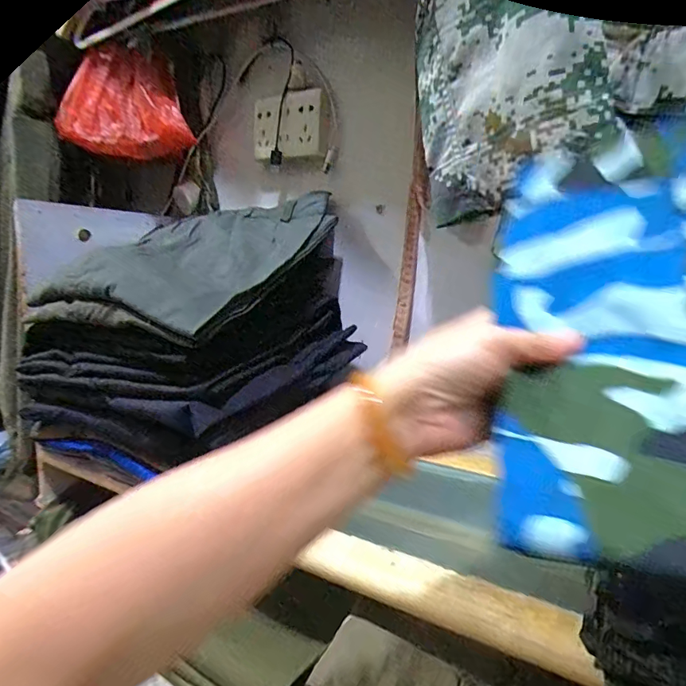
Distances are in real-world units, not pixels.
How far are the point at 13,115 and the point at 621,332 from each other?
85.9cm

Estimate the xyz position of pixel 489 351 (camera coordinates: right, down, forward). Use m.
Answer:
(0.078, 0.004, 0.249)

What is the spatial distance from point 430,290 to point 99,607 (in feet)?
1.55

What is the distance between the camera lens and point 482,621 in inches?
13.16

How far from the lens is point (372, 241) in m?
0.63

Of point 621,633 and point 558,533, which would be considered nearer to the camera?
point 558,533

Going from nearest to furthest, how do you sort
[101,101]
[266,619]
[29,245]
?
[266,619] → [29,245] → [101,101]

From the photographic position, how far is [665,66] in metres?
0.39

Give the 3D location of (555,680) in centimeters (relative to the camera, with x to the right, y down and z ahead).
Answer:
(15.5, 24.6, 34.3)

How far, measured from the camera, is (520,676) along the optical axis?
0.35 metres

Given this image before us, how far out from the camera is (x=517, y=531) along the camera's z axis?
20.3 centimetres

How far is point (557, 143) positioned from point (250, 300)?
0.31m

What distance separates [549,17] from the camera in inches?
14.96

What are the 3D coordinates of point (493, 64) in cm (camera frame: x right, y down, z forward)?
(13.5, -25.0, 42.3)

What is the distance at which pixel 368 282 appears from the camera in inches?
25.06

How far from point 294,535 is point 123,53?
770 mm

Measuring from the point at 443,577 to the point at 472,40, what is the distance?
47.4 centimetres

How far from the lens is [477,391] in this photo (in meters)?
0.25

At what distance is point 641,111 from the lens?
1.306ft

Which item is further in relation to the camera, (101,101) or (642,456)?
(101,101)

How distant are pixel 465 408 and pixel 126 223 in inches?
27.33

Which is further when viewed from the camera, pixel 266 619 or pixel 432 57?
pixel 432 57

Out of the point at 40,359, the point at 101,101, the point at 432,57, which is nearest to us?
the point at 432,57
